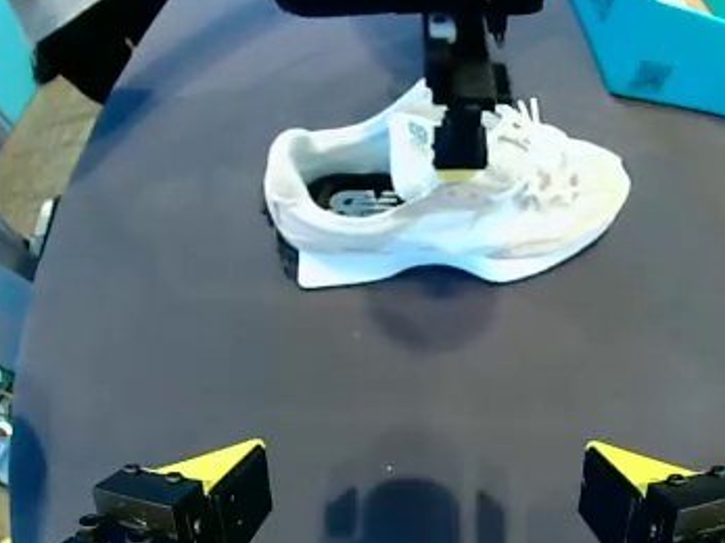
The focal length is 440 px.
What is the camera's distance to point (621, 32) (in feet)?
1.200

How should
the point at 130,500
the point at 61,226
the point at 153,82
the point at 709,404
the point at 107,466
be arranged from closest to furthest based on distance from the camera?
1. the point at 130,500
2. the point at 709,404
3. the point at 107,466
4. the point at 61,226
5. the point at 153,82

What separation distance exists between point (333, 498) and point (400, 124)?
0.268m

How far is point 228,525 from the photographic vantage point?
8.7 centimetres

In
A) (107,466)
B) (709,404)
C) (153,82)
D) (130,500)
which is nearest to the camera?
(130,500)

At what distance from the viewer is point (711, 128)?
1.263 feet

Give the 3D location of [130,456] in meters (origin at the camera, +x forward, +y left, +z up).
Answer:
(0.314, 0.203, -0.151)

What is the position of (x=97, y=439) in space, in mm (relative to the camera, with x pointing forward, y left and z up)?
(322, 243, -144)

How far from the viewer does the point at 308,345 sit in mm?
336

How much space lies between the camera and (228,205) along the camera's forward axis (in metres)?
0.400

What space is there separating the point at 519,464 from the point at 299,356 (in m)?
0.183

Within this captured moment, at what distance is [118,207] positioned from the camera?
0.420m

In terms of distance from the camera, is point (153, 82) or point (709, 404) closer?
point (709, 404)

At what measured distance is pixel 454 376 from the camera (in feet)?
1.028

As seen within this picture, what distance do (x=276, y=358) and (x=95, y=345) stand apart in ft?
0.625

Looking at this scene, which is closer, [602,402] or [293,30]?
[602,402]

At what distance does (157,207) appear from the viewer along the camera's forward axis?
411mm

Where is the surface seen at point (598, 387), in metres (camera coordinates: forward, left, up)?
(0.294, -0.179, -0.089)

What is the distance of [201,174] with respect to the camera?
42.1cm

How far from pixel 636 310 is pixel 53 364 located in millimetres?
546

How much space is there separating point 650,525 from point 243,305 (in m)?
0.333

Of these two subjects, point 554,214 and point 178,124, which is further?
point 178,124

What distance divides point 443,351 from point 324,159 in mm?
168
